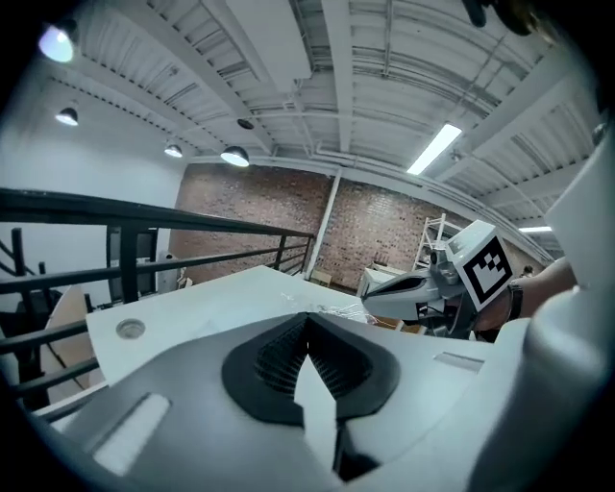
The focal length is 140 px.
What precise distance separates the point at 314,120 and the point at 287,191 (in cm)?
173.4

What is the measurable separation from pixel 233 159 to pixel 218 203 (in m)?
2.399

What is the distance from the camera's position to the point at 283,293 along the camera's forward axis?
0.628m

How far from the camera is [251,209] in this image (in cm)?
376.9

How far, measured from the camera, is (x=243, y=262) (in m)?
3.791

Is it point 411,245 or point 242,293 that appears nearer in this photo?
point 242,293

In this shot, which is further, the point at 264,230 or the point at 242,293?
the point at 264,230

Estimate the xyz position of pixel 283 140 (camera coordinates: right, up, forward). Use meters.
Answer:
(-0.607, 2.592, 3.215)

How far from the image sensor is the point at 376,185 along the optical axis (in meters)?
2.906

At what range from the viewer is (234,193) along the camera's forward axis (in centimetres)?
396.0

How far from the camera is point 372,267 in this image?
9.450 ft

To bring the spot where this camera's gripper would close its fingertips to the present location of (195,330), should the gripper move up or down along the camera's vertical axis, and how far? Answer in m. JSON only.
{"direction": "down", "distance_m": 0.155}

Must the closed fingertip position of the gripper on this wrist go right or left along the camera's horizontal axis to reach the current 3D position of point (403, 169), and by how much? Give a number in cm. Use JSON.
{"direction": "right", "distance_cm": 175.1}

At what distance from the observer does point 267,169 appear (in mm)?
3678

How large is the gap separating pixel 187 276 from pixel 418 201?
7.552 m

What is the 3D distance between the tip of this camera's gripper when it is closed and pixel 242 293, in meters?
0.494

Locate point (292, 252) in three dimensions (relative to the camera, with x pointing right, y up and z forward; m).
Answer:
(-0.359, -0.235, 3.376)

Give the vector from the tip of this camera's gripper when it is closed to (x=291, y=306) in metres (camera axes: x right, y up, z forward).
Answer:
(-0.073, -0.204, 0.440)

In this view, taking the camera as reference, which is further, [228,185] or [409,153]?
[228,185]

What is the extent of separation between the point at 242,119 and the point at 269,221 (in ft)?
7.601

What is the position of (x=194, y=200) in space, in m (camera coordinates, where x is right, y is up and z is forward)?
(-4.257, 1.581, 4.512)

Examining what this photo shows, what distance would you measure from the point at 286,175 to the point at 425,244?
11.845 ft

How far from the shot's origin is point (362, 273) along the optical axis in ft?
9.779

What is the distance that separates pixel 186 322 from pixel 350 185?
341.4 centimetres

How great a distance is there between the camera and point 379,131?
78.98 inches

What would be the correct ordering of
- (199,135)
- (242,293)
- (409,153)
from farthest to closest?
1. (199,135)
2. (409,153)
3. (242,293)

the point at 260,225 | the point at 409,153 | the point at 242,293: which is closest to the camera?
the point at 242,293
